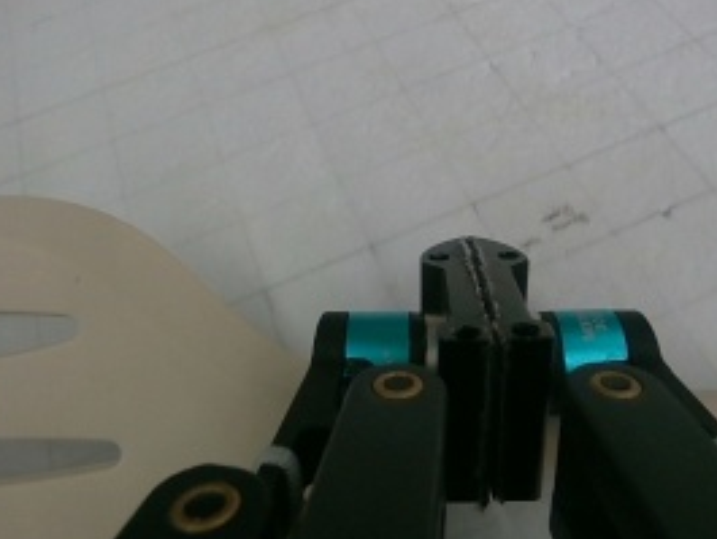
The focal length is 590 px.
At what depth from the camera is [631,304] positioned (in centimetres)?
10.8

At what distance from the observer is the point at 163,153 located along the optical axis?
0.149 meters

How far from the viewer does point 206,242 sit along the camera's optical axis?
13.3 centimetres

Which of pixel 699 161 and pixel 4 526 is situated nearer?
pixel 4 526

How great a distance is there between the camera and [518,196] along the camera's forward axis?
0.124 m

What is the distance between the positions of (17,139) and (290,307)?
94 mm

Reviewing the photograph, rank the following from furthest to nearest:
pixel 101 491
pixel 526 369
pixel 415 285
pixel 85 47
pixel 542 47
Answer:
pixel 85 47, pixel 542 47, pixel 415 285, pixel 101 491, pixel 526 369

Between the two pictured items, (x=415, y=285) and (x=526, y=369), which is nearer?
(x=526, y=369)

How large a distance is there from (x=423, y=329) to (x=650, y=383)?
0.030 metres

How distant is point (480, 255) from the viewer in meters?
0.090

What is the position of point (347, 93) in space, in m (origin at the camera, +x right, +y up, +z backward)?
(-0.002, 0.044, -0.148)

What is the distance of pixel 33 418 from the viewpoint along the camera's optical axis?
0.104 m

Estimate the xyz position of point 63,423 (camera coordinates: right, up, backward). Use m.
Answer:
(-0.049, -0.026, -0.102)

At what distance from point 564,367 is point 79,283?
3.56 inches

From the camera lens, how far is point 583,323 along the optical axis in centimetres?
7.5

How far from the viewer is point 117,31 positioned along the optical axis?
17.6 centimetres

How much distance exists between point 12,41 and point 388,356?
16.8 centimetres

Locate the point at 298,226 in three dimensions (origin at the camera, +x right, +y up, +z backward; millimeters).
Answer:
(-13, 9, -131)

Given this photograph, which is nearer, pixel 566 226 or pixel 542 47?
pixel 566 226

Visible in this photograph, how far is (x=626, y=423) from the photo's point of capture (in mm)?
59

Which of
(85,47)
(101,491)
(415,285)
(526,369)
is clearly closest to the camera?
(526,369)

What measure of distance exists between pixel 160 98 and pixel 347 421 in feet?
0.407

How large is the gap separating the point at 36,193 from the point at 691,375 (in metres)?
0.151
